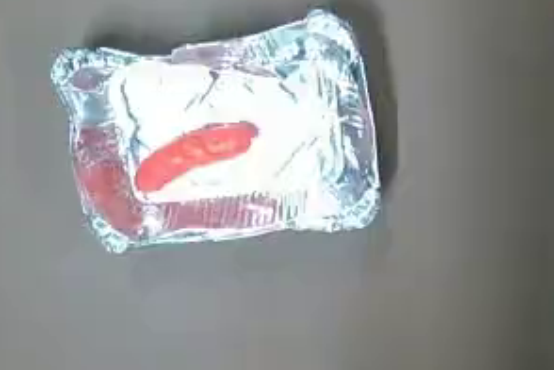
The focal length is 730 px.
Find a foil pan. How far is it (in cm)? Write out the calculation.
Location: (340, 76)
Edges: (72, 162), (373, 113)
Size in pixels = sqrt((373 - 72)^2 + (162 - 113)^2) = 305 px
Actual size: about 23.0 cm
Depth = focal length * actual size / size in pixels = 730 * 23.0 / 305 = 55.0 cm
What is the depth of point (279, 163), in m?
0.565
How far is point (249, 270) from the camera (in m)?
0.603
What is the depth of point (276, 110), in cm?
55.4
